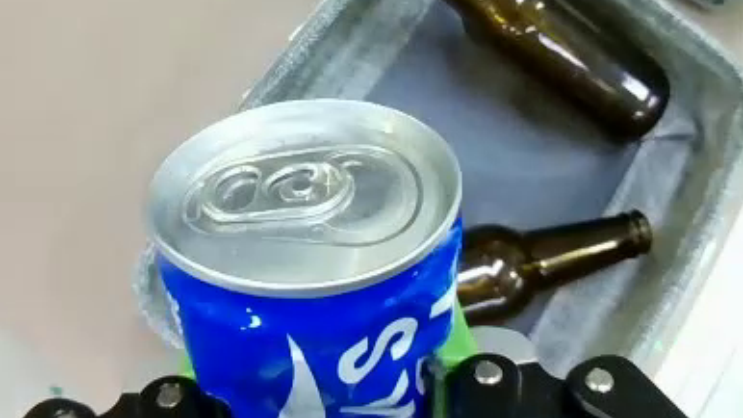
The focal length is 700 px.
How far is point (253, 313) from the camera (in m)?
0.101
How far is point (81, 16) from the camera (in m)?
0.427
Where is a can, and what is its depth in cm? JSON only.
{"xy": [307, 230], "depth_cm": 10.7}
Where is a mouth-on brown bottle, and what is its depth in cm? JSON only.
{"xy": [603, 72], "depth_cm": 33.5}
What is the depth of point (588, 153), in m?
0.386
